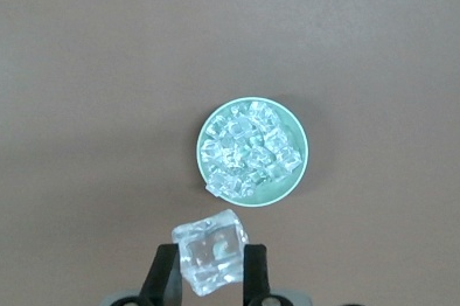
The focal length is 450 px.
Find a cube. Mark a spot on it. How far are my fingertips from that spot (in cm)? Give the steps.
Where the fingertips would meet: at (211, 269), depth ≈ 16.4 cm
Cube: at (211, 254), depth ≈ 17.5 cm
Forward = object depth - fingertip depth = 17.5 - 16.4 = 1.1 cm
Right of the fingertips ≈ 0.0 cm
Down from the fingertips ≈ -0.2 cm
Total distance = √(forward² + right² + down²) = √(1.1² + 0.0² + (-0.2)²) = 1.1 cm
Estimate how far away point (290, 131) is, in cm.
56.3
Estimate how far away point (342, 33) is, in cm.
58.2
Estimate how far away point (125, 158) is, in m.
0.604
